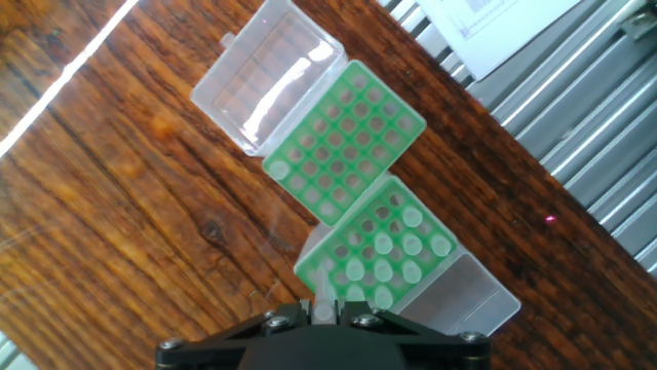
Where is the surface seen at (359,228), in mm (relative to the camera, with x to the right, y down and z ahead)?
(25, 42, 405)

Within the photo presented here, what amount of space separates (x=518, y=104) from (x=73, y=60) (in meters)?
0.512

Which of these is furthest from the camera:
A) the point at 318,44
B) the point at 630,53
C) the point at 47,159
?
the point at 47,159

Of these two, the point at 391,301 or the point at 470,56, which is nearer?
the point at 391,301

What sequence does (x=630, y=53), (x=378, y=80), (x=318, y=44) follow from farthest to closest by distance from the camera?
(x=630, y=53)
(x=318, y=44)
(x=378, y=80)

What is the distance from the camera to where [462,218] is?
0.536 meters

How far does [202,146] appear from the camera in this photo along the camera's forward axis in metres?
0.544

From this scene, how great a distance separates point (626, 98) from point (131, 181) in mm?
571

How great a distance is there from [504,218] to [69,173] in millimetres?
515

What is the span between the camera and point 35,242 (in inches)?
22.38

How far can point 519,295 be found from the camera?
0.543 meters

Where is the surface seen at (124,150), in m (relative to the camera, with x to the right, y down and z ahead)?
(-0.244, -0.036, 0.550)

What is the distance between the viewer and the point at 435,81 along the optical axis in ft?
1.705

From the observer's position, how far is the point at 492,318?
0.467m

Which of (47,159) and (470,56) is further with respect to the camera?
(47,159)

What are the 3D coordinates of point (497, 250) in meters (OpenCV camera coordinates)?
(0.191, 0.080, 0.537)

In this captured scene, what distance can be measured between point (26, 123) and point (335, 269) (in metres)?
0.419

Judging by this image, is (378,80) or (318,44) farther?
(318,44)

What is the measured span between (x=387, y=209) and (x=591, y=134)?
0.913ft

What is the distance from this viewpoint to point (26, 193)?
562 mm

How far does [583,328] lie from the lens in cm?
54.2

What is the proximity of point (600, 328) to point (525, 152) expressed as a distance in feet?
0.735

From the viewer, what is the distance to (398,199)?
402 millimetres
